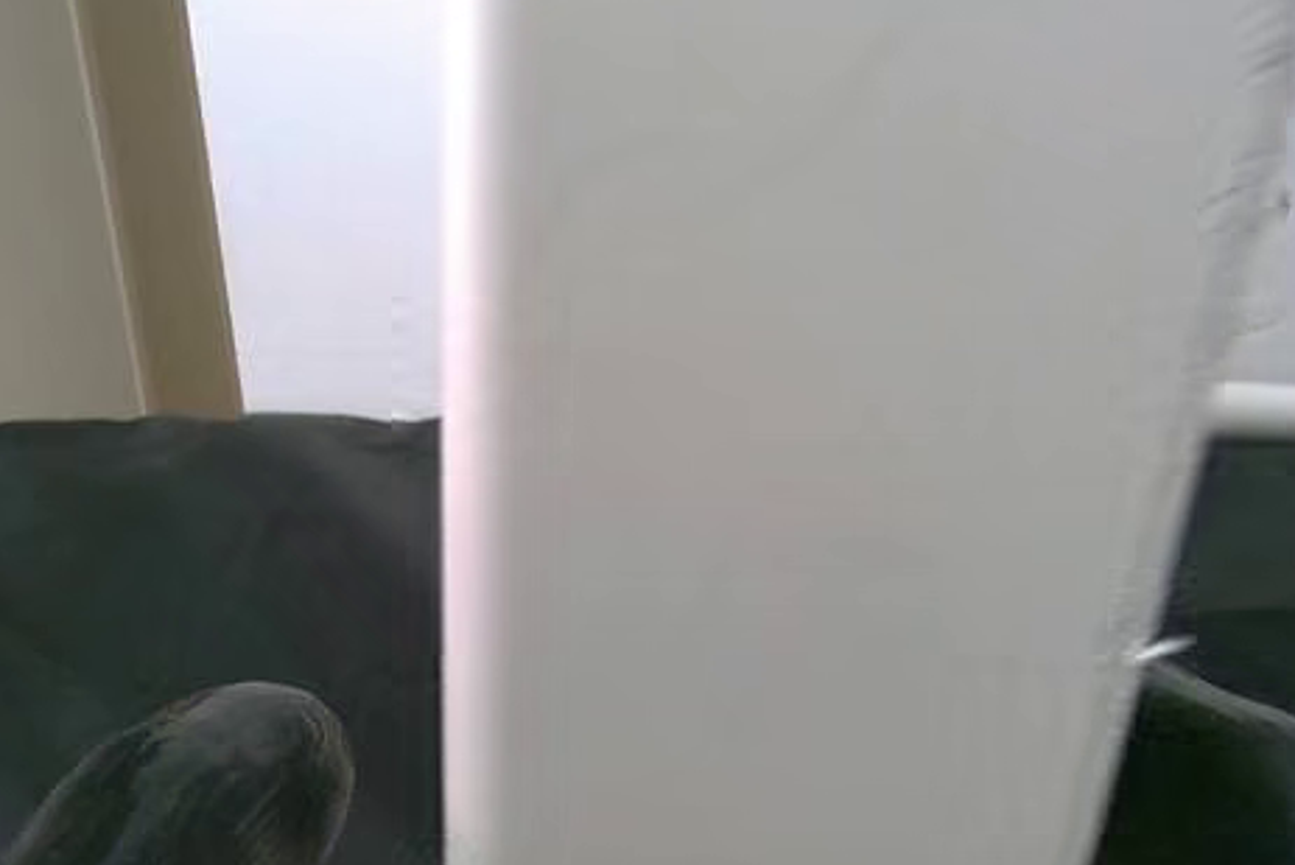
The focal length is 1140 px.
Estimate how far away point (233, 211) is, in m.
0.594
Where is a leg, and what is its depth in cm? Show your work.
Position in the image: (792, 642)
Edges: (446, 610), (1159, 610)
Apparent span = 1159 - 446 = 713 px
Real span ≈ 4.1 cm
Depth = focal length × real span / apparent span = 1140 × 4.1 / 713 = 6.6 cm
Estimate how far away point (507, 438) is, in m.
0.063
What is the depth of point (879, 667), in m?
0.066
